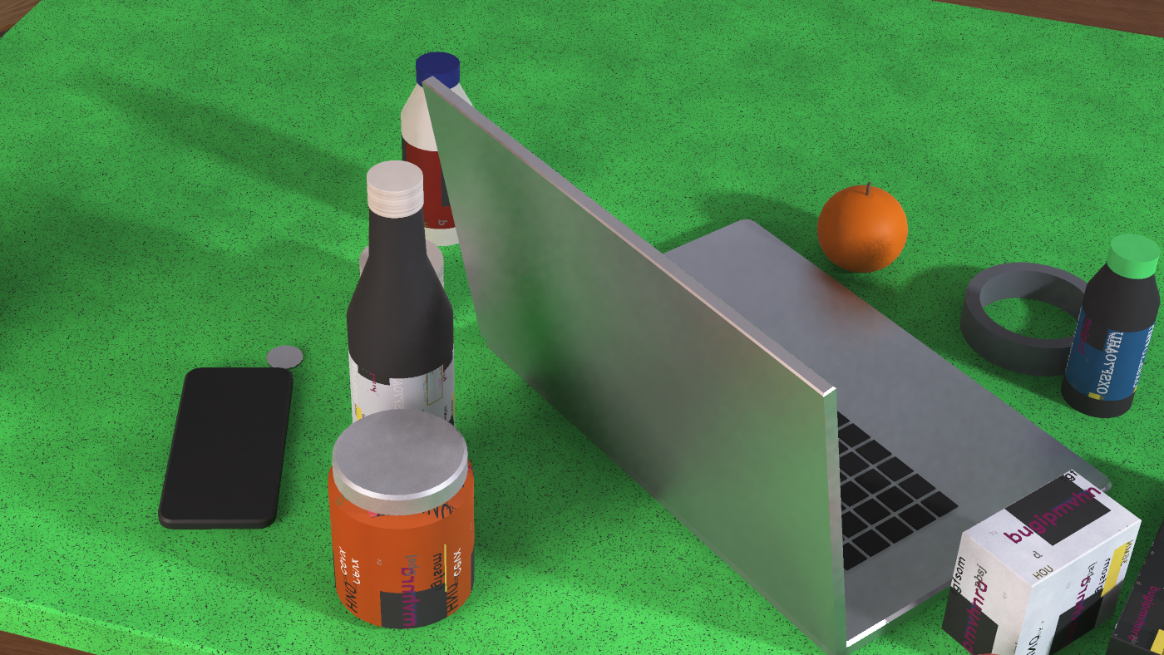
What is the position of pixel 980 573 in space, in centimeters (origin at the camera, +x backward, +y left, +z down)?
(-102.0, -21.7, 13.4)

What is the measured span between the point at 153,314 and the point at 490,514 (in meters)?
0.300

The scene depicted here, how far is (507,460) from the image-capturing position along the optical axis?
1.168m

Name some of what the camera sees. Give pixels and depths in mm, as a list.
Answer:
- bottle (1113,330): 1174 mm
- laptop (740,391): 962 mm

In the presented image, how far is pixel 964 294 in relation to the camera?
1.317 meters

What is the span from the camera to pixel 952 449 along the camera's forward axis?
3.842 feet

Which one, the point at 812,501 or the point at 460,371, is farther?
the point at 460,371

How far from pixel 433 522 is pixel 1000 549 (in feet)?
1.002

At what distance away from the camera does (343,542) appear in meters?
1.024

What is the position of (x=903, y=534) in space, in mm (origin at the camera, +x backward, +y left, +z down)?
(-1109, -190, 123)

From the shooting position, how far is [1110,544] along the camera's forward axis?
102.3 centimetres

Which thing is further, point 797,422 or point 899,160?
point 899,160

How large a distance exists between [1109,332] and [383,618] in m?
0.487

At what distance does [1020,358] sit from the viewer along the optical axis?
4.080 feet

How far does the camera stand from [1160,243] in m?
1.374

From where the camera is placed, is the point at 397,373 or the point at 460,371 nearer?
the point at 397,373

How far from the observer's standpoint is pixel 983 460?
3.817 ft

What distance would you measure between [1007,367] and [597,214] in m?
0.385
